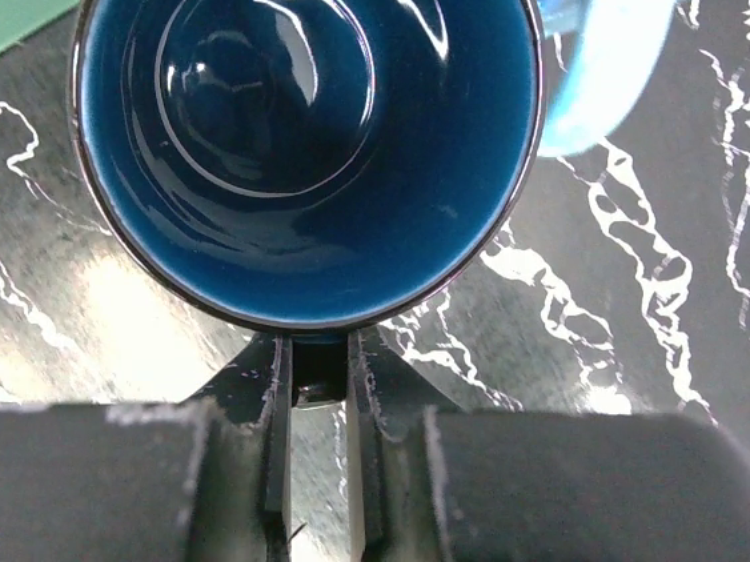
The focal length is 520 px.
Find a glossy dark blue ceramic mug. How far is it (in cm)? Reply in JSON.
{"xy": [296, 123], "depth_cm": 16.4}
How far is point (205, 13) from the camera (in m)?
0.148
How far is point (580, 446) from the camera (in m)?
0.032
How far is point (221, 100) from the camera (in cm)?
16.0
